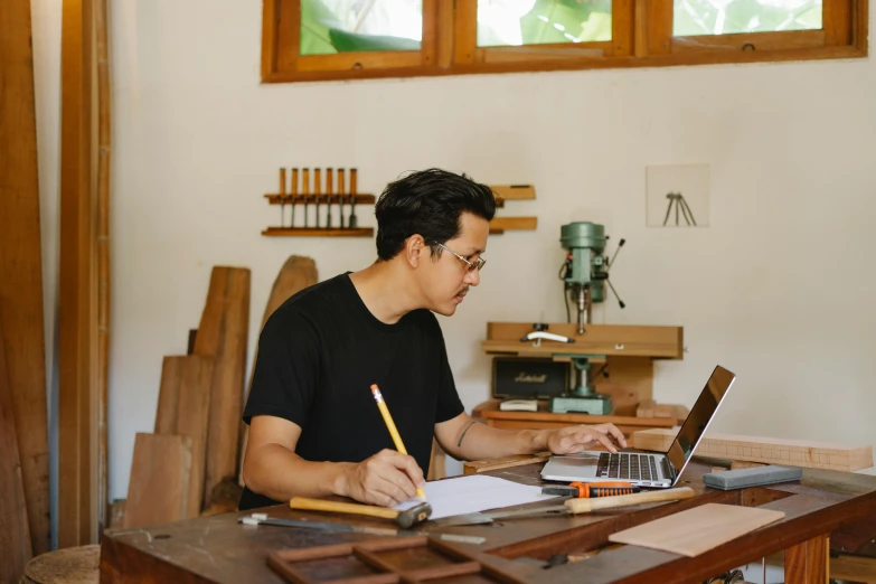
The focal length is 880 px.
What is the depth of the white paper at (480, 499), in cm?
162.6
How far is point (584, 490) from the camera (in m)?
1.623
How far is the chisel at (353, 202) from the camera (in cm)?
421.5
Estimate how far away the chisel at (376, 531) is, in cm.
134.9
